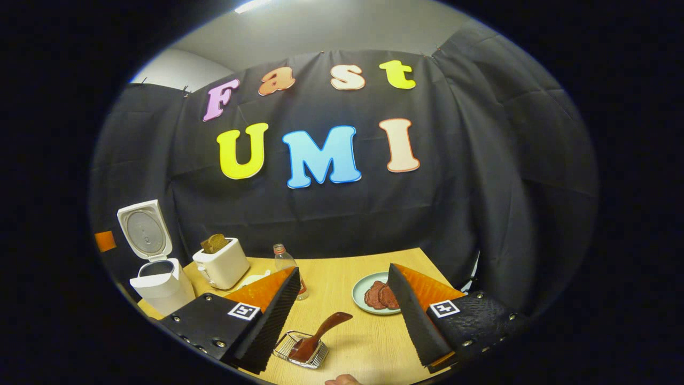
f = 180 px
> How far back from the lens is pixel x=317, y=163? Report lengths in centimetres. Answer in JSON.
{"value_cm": 74.8}
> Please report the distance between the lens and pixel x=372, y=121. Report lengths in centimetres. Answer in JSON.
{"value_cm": 72.2}
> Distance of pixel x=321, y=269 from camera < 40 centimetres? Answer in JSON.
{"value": false}
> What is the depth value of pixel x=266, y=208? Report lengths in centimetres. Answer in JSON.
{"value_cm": 78.0}
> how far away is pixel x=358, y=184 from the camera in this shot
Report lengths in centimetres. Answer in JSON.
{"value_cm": 74.8}
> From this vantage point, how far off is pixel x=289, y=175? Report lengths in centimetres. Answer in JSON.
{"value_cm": 76.2}
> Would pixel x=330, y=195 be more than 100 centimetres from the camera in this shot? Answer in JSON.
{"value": false}
